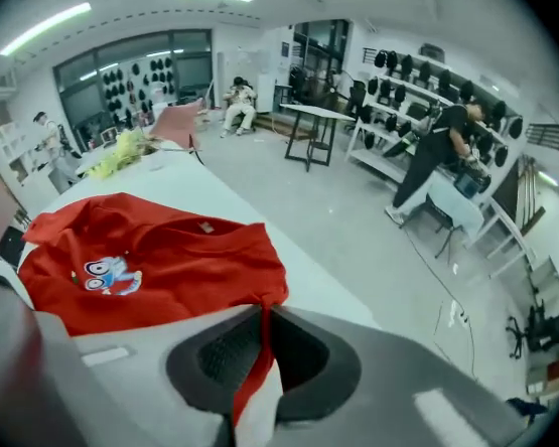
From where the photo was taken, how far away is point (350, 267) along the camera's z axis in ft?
3.74

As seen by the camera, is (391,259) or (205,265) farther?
(391,259)

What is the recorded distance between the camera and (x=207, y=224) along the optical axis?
0.19 m

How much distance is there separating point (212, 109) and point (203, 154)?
7.846 ft

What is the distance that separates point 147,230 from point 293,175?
6.306 feet

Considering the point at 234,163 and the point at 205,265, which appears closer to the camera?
the point at 205,265

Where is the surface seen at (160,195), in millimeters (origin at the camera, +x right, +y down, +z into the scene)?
(-225, -56, 239)

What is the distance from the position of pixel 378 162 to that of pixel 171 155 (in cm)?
286.5

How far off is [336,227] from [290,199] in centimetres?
54.0

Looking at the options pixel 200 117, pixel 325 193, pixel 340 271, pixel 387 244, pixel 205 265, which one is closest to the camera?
pixel 205 265

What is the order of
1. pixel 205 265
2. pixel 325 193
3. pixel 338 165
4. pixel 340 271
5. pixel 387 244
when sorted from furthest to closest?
pixel 338 165 → pixel 325 193 → pixel 387 244 → pixel 340 271 → pixel 205 265

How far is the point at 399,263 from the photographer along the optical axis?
3.973 feet

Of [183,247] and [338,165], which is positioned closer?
[183,247]

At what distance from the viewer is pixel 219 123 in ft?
11.04

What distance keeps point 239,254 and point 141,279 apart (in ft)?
0.42

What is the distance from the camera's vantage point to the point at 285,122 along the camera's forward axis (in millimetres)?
3372

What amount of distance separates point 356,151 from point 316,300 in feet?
9.64

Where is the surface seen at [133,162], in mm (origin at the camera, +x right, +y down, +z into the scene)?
(-429, -190, 322)

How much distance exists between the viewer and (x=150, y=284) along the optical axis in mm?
119

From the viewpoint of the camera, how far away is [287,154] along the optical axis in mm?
2160

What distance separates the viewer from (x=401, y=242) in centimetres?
138.7

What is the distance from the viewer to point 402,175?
2.11m

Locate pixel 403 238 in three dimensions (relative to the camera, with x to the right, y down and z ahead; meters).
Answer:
(1.349, 0.143, 1.425)
